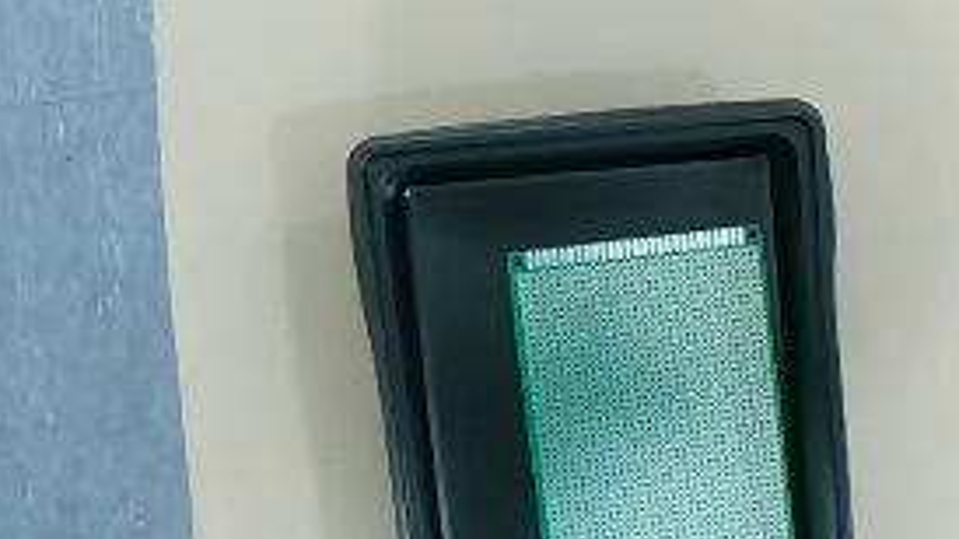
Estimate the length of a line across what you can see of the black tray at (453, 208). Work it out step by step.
Physical size ~ 13.4 cm
Edges: (390, 454), (843, 404)
Size in pixels = sqrt((843 - 390)**2 + (454 - 404)**2) = 456 px
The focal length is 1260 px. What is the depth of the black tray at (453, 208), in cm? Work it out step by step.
Distance = focal length * physical size / size in pixels = 1260 * 13.4 / 456 = 37.0 cm
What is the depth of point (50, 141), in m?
1.23
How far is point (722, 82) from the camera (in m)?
0.39
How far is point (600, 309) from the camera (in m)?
0.39
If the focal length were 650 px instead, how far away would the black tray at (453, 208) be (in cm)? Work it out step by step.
Distance = focal length * physical size / size in pixels = 650 * 13.4 / 456 = 19.1 cm
